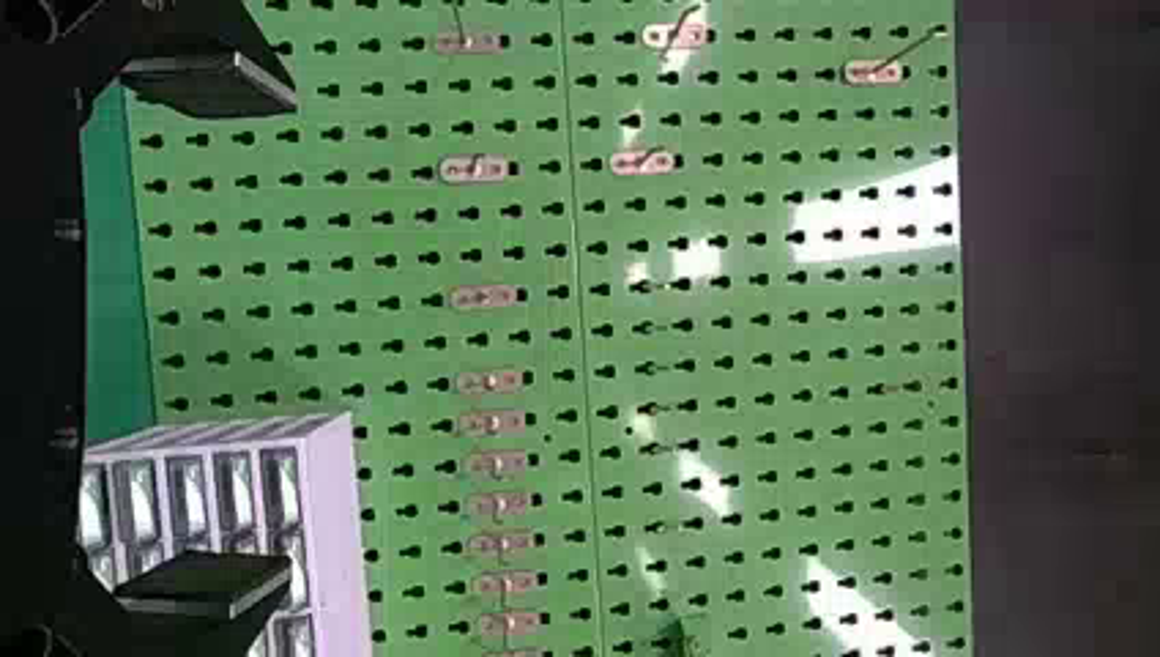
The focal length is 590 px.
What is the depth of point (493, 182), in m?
0.700
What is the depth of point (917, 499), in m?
0.781
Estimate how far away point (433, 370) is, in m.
0.704
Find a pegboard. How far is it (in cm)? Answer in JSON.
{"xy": [726, 332], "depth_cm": 73.4}
